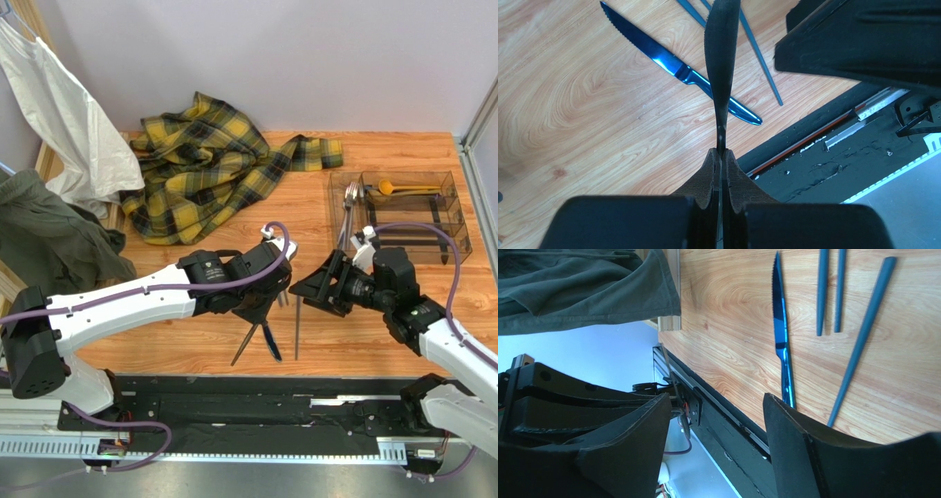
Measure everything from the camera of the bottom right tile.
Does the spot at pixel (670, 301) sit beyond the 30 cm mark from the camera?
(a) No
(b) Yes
(b)
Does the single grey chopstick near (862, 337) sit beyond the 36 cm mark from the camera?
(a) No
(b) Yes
(a)
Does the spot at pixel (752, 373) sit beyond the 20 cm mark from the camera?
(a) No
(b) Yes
(b)
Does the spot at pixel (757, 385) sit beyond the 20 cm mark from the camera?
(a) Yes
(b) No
(a)
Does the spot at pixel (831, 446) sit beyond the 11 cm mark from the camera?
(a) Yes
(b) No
(b)
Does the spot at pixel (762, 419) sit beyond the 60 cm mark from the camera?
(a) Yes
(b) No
(b)
